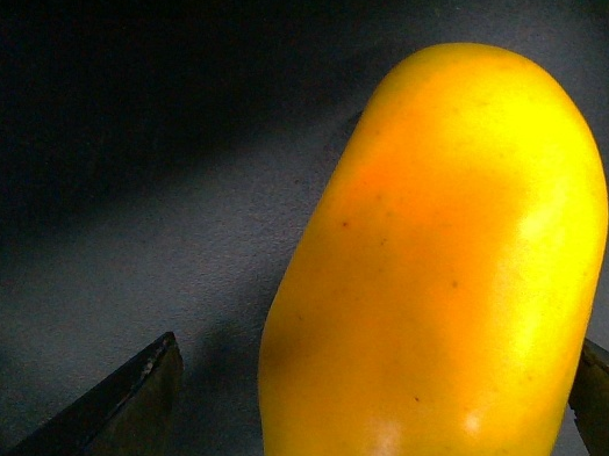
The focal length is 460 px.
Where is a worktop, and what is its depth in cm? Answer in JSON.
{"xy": [127, 166], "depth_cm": 12.5}
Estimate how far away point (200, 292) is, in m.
0.124
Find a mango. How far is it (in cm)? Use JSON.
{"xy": [439, 283], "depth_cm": 7.2}
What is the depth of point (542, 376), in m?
0.072
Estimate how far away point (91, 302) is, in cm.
12.3
